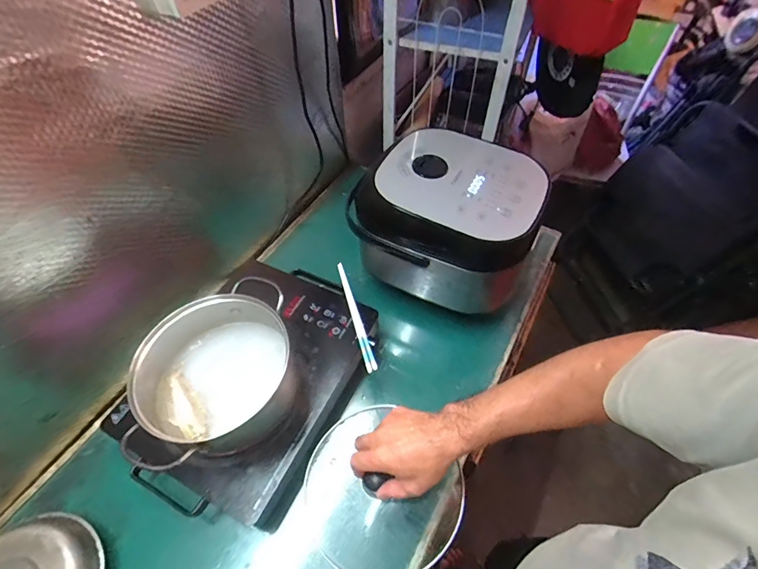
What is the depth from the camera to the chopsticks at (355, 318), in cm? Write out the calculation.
Edge pixels: (341, 263), (373, 371)
Physical size parallel to the image plane: about 20.8 cm
Size in the image = sqrt((373 - 341)^2 + (371 - 263)^2) = 113 px
Focal length: about 390 px
Depth = focal length * physical size / size in the image = 390 * 20.8 / 113 = 71.8 cm
